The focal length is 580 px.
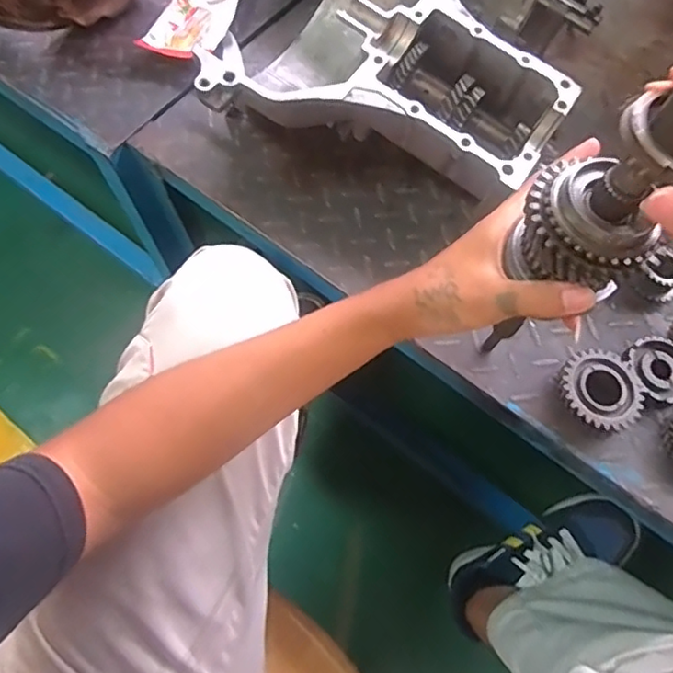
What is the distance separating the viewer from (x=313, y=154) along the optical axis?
600 mm

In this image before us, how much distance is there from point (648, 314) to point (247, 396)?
1.253ft

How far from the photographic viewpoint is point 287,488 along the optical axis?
3.900ft

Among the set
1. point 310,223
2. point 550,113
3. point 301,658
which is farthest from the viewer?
point 301,658

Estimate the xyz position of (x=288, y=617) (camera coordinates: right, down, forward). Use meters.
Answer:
(-0.061, 0.351, 0.829)

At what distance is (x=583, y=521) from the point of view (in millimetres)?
834

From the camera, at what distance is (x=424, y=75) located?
0.544 meters

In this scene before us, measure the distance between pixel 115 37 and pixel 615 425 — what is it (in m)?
0.676

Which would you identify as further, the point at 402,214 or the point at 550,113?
the point at 402,214

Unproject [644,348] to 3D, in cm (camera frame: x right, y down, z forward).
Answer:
(27.1, 0.7, 51.6)

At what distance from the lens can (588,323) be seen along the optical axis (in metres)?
0.546

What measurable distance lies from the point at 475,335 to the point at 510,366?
0.041 meters

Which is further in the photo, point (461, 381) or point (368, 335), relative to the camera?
point (461, 381)

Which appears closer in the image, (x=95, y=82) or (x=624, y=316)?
(x=624, y=316)

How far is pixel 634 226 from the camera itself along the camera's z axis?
304 millimetres

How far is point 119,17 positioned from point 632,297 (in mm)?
659

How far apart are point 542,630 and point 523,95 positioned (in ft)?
1.776

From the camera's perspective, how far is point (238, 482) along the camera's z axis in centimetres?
54.0

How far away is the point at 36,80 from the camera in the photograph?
63.8cm

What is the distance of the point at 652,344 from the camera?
20.24 inches

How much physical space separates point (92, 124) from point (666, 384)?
24.50 inches

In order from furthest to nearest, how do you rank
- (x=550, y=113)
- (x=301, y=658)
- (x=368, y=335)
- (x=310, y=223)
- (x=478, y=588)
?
(x=478, y=588) → (x=301, y=658) → (x=310, y=223) → (x=550, y=113) → (x=368, y=335)

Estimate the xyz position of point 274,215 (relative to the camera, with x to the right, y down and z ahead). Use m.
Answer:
(-0.062, -0.124, 0.573)
